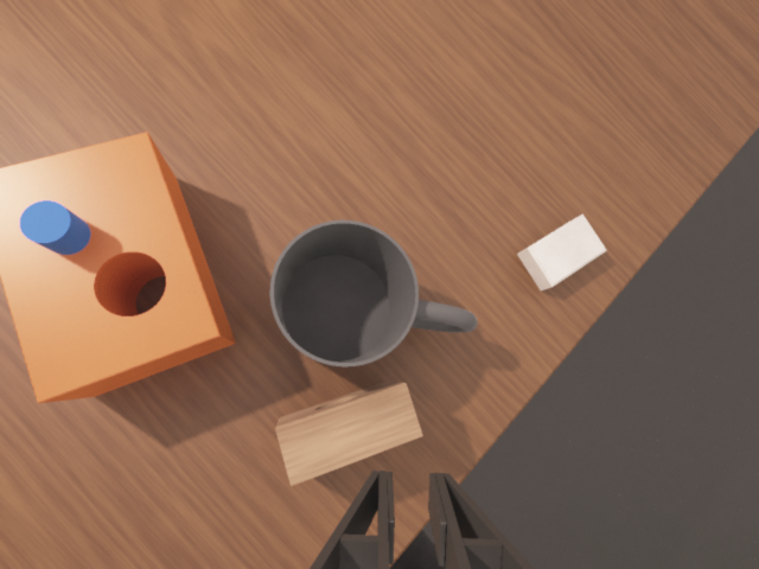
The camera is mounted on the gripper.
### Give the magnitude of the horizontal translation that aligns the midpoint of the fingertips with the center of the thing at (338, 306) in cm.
6.5 centimetres

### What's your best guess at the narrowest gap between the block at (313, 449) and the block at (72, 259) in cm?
4.9 centimetres

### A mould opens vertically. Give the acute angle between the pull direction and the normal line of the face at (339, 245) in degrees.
88 deg

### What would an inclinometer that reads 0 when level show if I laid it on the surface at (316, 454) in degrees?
0 deg

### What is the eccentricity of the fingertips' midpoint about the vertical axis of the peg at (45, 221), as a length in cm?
15.7 centimetres

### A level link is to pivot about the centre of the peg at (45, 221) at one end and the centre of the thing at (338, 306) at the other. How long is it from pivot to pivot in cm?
12.7 centimetres

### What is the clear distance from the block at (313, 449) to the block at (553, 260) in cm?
12.0 centimetres

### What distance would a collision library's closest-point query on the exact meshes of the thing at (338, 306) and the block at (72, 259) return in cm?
2.6 centimetres

